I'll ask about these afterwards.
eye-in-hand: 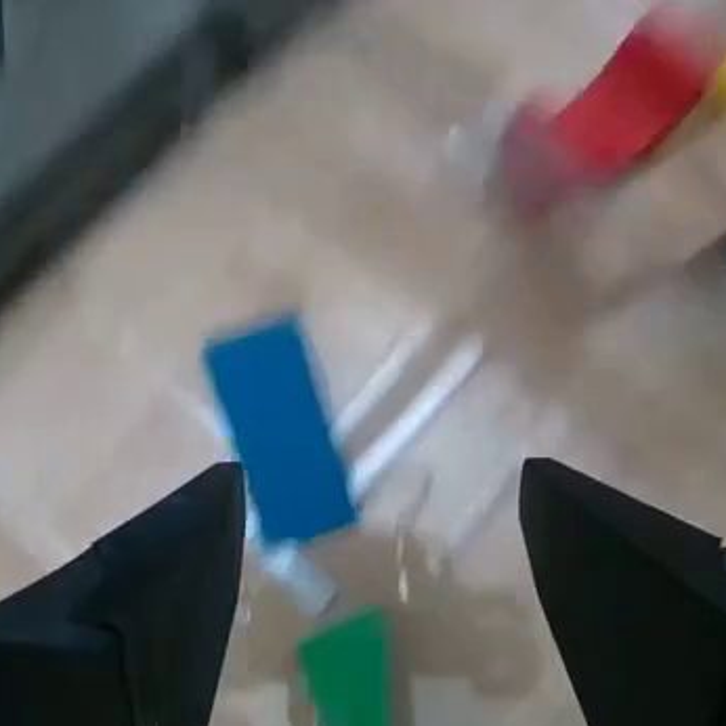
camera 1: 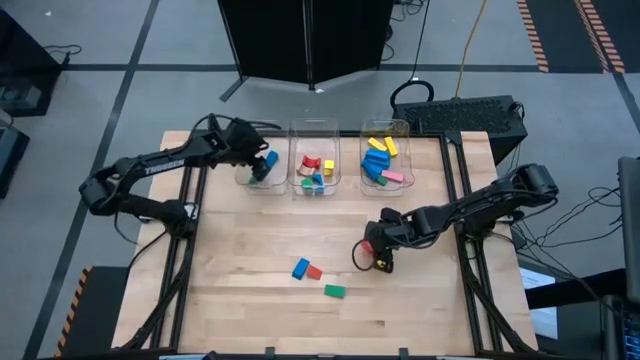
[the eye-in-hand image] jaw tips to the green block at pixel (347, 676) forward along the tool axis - 4.9 centimetres.
